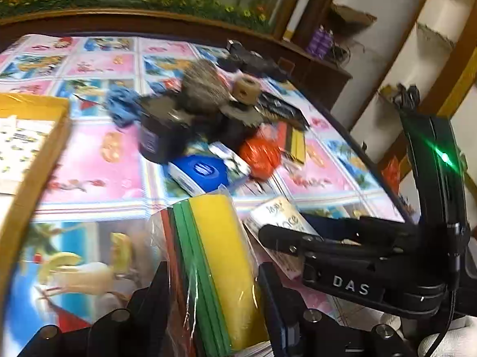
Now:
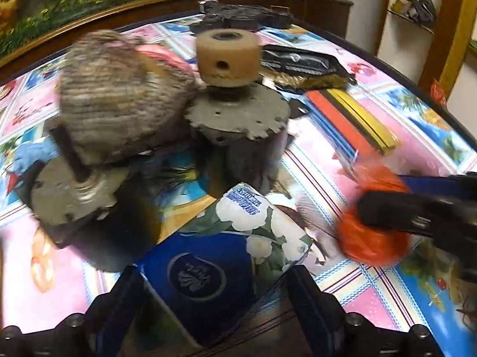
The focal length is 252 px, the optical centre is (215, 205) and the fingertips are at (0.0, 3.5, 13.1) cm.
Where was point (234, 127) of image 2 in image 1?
[238, 118]
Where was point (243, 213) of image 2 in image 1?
[222, 152]
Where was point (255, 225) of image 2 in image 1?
[227, 157]
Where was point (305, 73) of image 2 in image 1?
[279, 114]
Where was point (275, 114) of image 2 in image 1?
[256, 120]
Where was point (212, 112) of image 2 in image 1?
[230, 110]
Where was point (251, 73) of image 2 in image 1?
[253, 102]
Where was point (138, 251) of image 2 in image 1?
[173, 157]
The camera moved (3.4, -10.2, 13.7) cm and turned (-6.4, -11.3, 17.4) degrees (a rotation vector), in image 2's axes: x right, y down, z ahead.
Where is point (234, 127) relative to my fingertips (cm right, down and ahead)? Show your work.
Match in image 1: (238, 118)
Lens distortion: too large to triangulate
Estimated depth ≈ 12.0 cm
Right of the camera = (x − centre x) × depth ÷ focal length = (234 − 215) × 12.0 ÷ 252 = 0.9 cm
Down from the camera = (y − centre y) × depth ÷ focal length = (127 − 205) × 12.0 ÷ 252 = -3.7 cm
From the fingertips = (right, down, depth) − fingertips = (0.9, -3.7, 12.0) − (0.0, 3.5, 13.1) = (0.9, -7.2, -1.1) cm
Between the fingers? no
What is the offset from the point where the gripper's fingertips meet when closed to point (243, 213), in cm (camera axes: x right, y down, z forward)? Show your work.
Match in image 1: (222, 152)
Lens distortion: small
With the camera's turn undone = (222, 152) rotated by (6.4, 11.3, -17.4) degrees = (251, 113)
Shift in y = 113 − 213 = -100 px
Pixels from centre = 113 − 205 = -92 px
Depth = (focal length × move down − pixels from centre × move ahead) ÷ shift = (252 × (-10.2) − (-92) × 13.7) ÷ (-100) = (-2570.4 − (-1260.4)) ÷ (-100) = -1310 ÷ (-100) = 13.1 cm
Right of the camera = (x − centre x) × depth ÷ focal length = (243 − 215) × 13.1 ÷ 252 = 1.5 cm
Down from the camera = (y − centre y) × depth ÷ focal length = (213 − 205) × 13.1 ÷ 252 = 0.4 cm
From the fingertips = (right, down, depth) − fingertips = (1.5, 0.4, 13.1) − (0.0, 3.5, 13.1) = (1.5, -3.1, 0.0) cm
Between the fingers? no
